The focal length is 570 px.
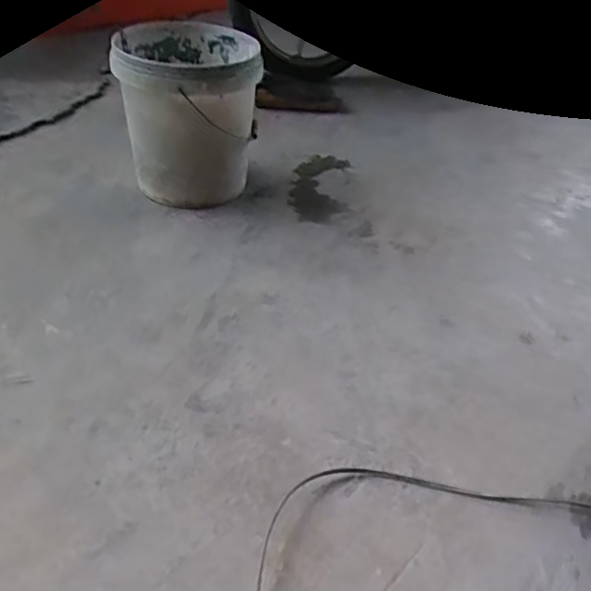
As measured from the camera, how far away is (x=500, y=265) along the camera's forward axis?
3.855 ft

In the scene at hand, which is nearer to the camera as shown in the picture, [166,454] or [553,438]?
[166,454]

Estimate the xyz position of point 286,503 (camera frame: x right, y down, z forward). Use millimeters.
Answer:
(-11, 266, 736)

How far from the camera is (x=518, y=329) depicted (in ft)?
3.401

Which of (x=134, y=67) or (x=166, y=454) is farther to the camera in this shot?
(x=134, y=67)

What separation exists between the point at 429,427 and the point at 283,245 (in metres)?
0.487

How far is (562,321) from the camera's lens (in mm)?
1069

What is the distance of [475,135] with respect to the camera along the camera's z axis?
5.602 ft

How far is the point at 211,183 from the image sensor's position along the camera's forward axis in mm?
1235

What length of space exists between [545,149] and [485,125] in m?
0.213

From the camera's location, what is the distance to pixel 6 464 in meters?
0.760

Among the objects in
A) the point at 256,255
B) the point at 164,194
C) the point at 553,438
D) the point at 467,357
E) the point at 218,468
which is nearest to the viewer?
the point at 218,468

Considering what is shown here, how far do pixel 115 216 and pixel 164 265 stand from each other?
0.206m

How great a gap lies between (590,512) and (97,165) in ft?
3.820

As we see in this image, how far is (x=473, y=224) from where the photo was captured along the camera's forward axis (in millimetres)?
1290

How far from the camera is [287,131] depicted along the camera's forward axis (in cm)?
157.4

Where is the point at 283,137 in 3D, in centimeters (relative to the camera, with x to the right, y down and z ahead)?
(-3.1, -42.1, 153.5)

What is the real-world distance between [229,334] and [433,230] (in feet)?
1.809

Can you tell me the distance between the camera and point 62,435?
78.1cm

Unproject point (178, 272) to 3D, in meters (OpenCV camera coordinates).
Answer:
(-0.218, -0.043, 1.075)

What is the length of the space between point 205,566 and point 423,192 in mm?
1013

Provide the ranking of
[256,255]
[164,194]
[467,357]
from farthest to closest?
[164,194] → [256,255] → [467,357]

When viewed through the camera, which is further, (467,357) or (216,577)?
(467,357)
